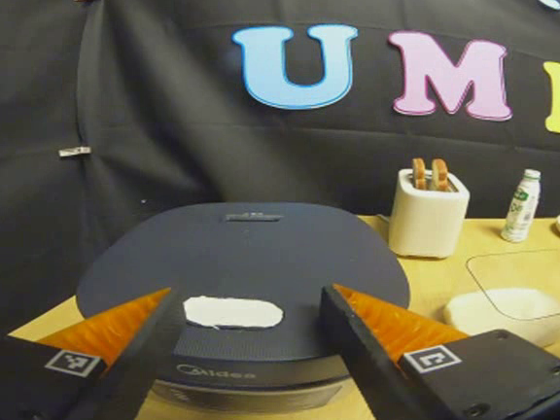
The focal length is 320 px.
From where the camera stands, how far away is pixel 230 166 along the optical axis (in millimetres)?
833

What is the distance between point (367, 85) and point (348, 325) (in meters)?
0.758

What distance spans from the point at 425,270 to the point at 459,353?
20.37 inches

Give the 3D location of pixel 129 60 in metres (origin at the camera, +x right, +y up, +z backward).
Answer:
(-0.444, 0.504, -0.745)

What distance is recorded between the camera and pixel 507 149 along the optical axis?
66.5cm

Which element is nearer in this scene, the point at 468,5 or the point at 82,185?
the point at 468,5

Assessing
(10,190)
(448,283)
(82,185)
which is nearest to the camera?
(448,283)

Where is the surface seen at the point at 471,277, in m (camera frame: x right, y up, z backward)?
(0.367, -0.154, -0.498)

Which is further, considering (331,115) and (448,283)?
(331,115)

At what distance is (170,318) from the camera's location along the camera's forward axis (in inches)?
5.20

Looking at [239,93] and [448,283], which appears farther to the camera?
[239,93]

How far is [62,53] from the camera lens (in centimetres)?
67.7

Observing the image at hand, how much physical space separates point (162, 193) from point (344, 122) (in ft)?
1.962

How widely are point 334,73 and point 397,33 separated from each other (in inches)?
8.80

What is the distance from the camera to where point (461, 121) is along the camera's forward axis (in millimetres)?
692

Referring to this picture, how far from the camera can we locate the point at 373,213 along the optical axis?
0.826 meters

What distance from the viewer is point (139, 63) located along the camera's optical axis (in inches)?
29.19

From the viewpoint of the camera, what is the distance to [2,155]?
583 mm

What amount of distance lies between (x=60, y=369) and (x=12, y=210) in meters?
0.911

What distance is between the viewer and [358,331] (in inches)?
4.49

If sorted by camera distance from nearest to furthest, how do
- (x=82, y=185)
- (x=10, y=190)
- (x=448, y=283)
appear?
(x=448, y=283) → (x=10, y=190) → (x=82, y=185)

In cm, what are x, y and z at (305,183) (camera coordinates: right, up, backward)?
(7.1, 8.1, -83.1)

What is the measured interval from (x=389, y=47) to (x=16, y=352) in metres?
0.902
